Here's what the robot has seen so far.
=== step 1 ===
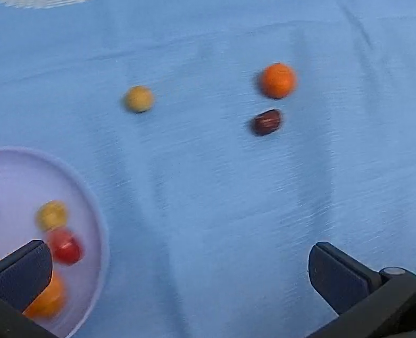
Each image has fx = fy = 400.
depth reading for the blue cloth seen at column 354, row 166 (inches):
15.1
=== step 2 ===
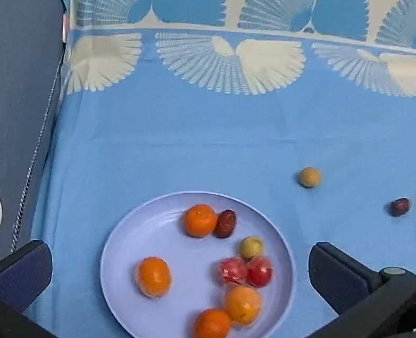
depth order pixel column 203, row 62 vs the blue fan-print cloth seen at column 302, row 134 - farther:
pixel column 203, row 62
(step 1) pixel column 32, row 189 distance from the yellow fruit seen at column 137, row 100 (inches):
5.4
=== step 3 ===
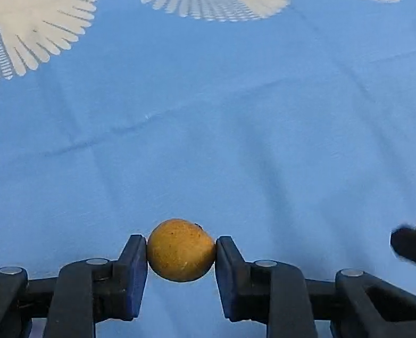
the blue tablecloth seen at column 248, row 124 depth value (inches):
14.6
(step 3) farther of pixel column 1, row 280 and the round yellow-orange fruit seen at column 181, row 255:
round yellow-orange fruit seen at column 181, row 255
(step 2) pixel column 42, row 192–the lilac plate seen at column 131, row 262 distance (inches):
6.0
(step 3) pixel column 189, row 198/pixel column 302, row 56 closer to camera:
pixel column 189, row 198
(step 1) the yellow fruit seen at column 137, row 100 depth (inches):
15.3
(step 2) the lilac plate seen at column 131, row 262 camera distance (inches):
16.1
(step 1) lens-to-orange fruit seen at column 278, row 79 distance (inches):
15.9
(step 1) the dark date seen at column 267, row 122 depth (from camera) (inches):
15.2
